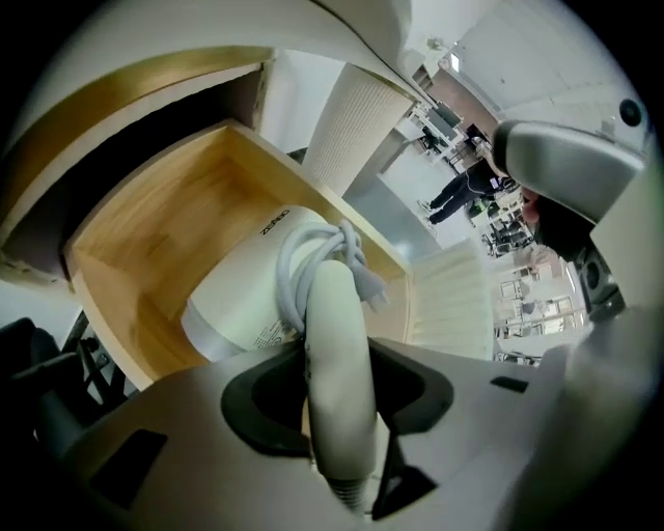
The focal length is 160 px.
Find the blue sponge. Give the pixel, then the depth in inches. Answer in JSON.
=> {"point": null, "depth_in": null}
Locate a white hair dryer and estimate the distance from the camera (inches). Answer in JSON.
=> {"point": [254, 301], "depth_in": 3.8}
